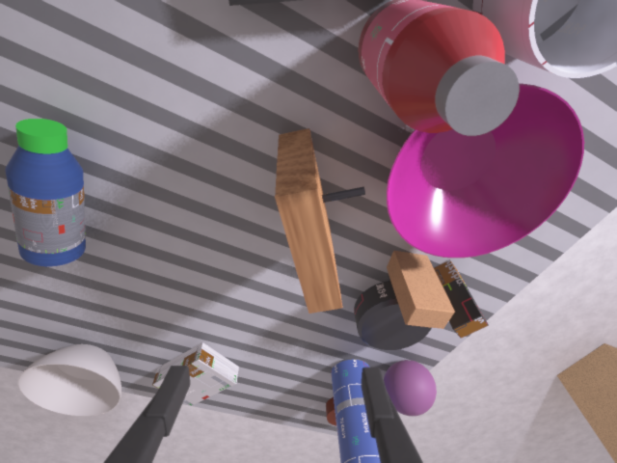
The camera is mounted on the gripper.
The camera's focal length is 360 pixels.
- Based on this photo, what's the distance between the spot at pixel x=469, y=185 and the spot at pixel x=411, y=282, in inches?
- Approximately 4.1 inches
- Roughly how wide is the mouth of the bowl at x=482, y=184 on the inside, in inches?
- Approximately 5.6 inches
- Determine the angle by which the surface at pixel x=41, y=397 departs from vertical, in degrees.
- Approximately 18°
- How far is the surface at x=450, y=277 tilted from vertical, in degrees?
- Approximately 0°
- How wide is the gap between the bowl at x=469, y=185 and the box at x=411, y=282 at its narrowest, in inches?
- Approximately 1.5 inches
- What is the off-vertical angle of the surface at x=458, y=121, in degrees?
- Approximately 90°
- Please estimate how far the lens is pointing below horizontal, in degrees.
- Approximately 54°
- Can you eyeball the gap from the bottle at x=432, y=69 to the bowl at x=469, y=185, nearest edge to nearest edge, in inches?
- Approximately 0.2 inches
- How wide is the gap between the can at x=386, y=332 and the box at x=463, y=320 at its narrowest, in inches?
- Approximately 0.6 inches
